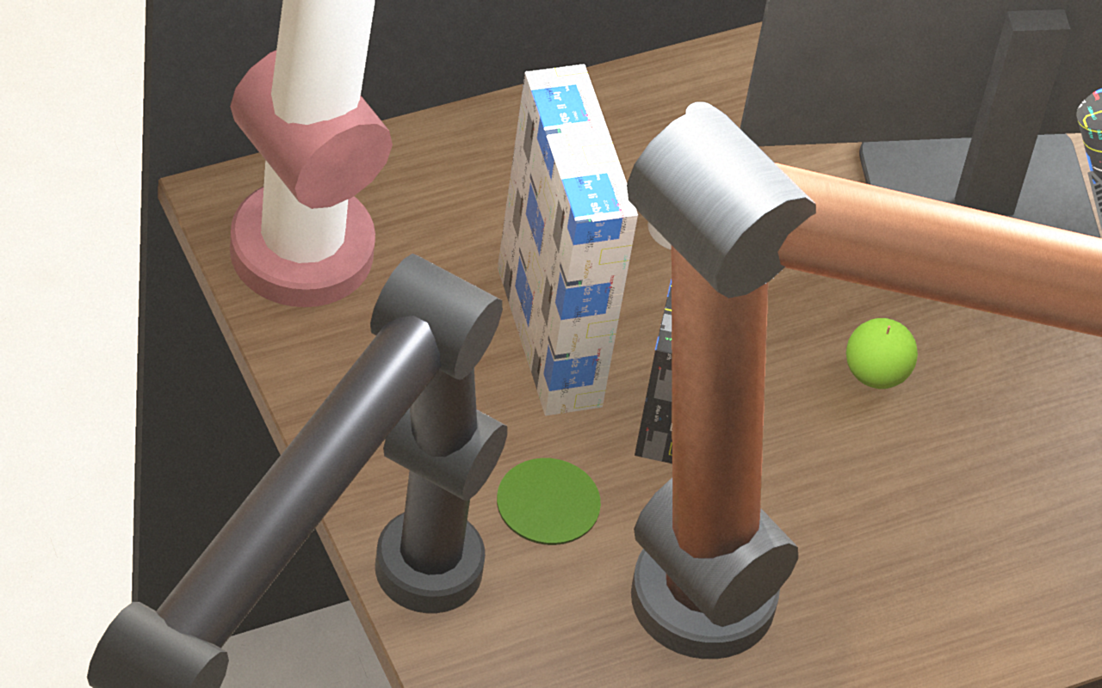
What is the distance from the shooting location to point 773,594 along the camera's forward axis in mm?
3376

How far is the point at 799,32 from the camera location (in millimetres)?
3517

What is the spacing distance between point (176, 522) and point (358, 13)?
977mm

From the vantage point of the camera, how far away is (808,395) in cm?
358.6

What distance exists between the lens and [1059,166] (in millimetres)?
3784

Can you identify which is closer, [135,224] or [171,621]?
[171,621]

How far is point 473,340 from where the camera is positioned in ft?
9.986

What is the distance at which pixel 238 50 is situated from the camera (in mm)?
3571

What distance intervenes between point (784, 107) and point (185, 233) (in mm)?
584

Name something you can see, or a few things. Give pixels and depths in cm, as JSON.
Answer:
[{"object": "monitor", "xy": [937, 96], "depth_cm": 361.9}]

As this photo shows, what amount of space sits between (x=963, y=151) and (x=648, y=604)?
670mm

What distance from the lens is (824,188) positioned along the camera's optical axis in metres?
2.910

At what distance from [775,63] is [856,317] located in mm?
272

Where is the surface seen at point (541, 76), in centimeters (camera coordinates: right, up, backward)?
(-0.9, 24.1, -342.0)

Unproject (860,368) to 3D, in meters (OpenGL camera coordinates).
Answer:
(0.291, -0.023, -3.565)

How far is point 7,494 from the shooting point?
4463 millimetres

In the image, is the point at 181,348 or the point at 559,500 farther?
the point at 181,348

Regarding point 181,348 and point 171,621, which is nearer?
point 171,621
